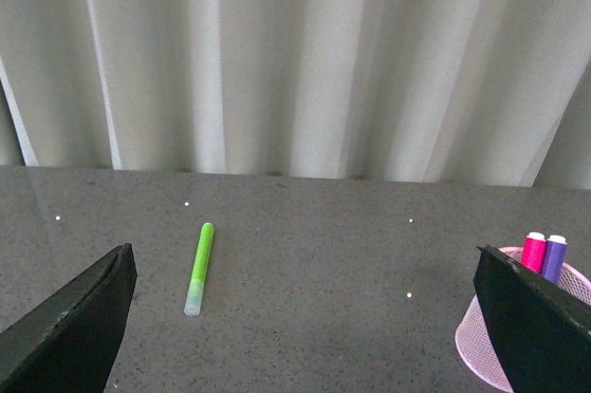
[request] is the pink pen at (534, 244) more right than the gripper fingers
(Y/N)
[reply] Y
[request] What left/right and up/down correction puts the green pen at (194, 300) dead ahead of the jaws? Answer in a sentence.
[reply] Go 8.0 centimetres left and 26.5 centimetres down.
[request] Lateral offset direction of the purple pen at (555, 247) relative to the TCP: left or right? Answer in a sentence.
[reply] It's right for the purple pen at (555, 247).
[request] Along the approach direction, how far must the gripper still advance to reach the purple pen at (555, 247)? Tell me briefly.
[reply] 19.7 centimetres.
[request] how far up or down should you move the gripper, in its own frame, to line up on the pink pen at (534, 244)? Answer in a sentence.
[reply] Go 16.8 centimetres down.
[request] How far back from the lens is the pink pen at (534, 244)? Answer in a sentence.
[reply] I'd estimate 36.8 centimetres.
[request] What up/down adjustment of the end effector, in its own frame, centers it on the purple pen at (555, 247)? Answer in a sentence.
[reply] The gripper should go 16.1 centimetres down.
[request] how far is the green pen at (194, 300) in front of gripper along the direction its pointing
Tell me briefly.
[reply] Something like 23.8 centimetres.
